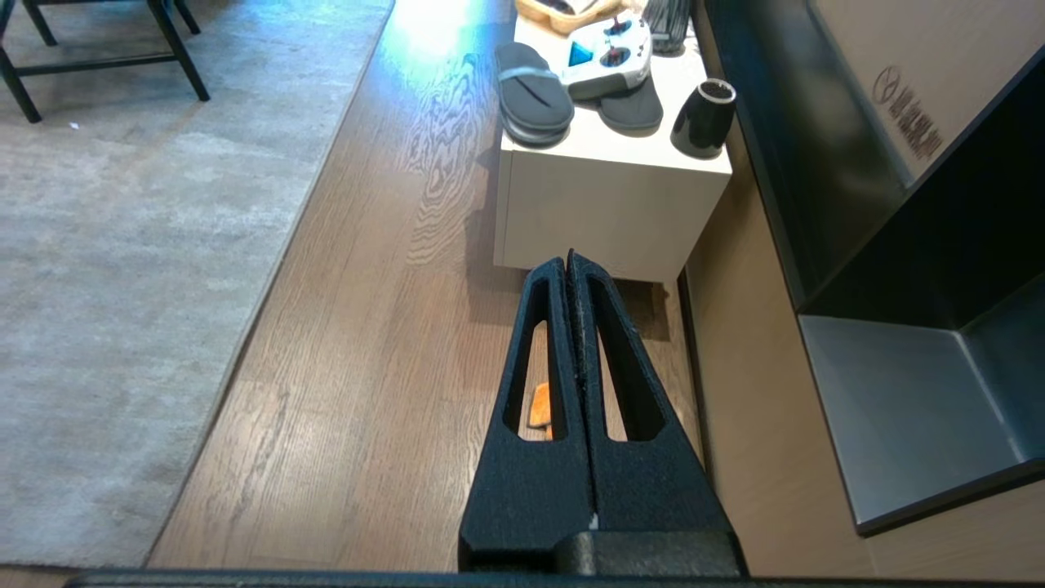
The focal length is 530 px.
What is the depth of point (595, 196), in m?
0.92
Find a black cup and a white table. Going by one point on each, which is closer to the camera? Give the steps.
Black cup: pixel (703, 119), depth: about 84.4 cm
White table: pixel (613, 207), depth: about 93.8 cm
Depths: 84.4 < 93.8
Closer to the camera: black cup
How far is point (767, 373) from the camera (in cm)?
79.0
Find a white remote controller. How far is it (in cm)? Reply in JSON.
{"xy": [605, 57], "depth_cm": 91.6}
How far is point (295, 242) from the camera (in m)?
1.21
